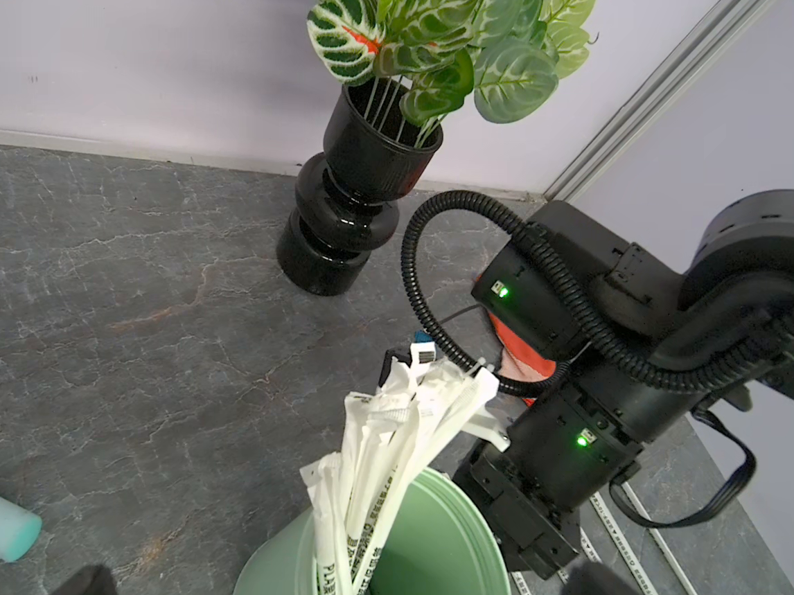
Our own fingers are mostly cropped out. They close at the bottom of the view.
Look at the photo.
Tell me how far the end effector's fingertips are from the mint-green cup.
~18.0 centimetres
